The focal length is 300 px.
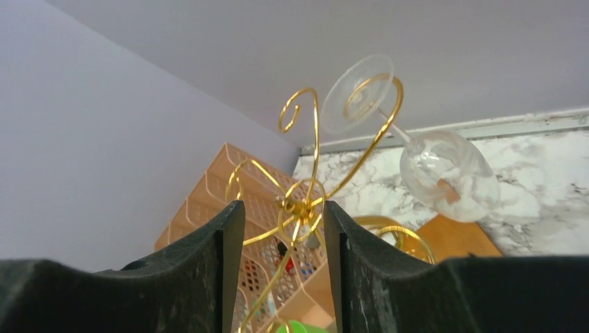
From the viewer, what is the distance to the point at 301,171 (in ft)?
2.890

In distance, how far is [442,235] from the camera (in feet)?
1.507

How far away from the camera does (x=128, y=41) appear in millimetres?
667

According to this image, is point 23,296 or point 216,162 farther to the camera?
point 216,162

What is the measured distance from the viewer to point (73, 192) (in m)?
0.638

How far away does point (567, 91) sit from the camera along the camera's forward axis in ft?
1.315

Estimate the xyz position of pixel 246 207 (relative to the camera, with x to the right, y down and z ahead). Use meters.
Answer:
(-0.118, 0.093, 0.712)

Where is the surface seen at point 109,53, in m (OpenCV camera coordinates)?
(-0.430, -0.264, 0.685)

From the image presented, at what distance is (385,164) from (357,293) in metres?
0.598

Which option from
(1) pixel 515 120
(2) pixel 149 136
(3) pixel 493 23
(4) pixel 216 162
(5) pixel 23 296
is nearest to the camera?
(5) pixel 23 296

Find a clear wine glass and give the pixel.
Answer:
(448, 177)

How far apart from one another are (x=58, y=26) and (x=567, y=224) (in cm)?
95.9

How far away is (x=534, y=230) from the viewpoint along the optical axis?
0.390 meters

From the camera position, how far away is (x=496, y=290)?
0.031m

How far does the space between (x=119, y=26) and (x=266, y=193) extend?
47.5 centimetres

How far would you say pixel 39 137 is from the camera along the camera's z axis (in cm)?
61.0

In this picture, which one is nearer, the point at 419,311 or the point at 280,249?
the point at 419,311

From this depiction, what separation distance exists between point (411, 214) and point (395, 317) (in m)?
0.526
